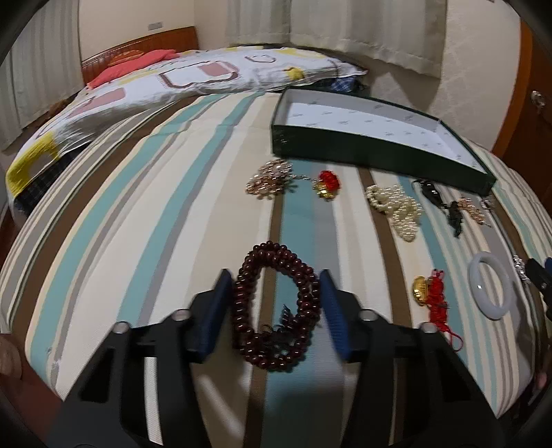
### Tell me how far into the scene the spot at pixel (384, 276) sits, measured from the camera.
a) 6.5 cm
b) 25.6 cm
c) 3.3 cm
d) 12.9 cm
d

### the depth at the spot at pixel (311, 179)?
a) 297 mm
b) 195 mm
b

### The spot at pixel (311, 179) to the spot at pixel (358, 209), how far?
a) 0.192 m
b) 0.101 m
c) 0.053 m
c

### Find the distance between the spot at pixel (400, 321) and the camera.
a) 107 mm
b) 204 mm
a

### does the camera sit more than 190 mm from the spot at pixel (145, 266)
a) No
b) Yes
a

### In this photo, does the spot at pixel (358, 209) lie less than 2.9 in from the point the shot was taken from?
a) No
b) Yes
a

